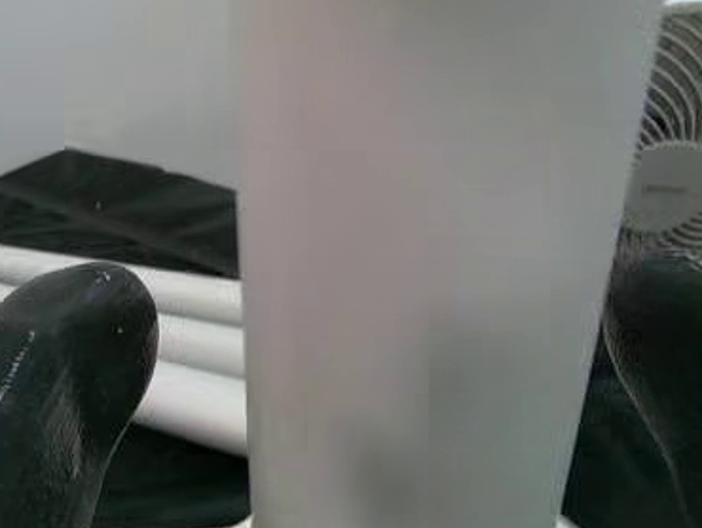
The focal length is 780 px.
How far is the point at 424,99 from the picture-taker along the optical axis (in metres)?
0.066

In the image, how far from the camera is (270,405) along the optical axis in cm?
9.0

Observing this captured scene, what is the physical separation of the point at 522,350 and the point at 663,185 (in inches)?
20.15

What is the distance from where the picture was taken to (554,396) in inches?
3.11

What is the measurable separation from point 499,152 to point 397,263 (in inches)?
0.54

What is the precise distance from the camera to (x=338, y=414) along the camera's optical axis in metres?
0.080

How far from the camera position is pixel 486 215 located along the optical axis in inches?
2.75

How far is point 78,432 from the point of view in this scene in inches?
2.96

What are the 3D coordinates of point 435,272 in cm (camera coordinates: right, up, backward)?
(0.8, -0.1, -7.2)

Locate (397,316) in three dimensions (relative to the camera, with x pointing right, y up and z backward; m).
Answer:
(0.004, -0.005, -0.074)

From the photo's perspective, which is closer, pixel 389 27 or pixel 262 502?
pixel 389 27

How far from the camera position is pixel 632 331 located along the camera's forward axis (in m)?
0.094

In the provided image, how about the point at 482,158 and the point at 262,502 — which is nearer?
the point at 482,158

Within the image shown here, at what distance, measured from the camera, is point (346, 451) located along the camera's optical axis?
0.081 m

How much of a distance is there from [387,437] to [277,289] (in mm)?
19

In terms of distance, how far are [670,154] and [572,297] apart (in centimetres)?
50.3

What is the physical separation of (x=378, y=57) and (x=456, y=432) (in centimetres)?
3.7

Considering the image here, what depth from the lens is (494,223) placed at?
0.070m

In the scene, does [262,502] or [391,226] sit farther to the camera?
[262,502]

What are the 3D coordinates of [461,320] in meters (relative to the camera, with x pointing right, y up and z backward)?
(0.010, -0.005, -0.073)
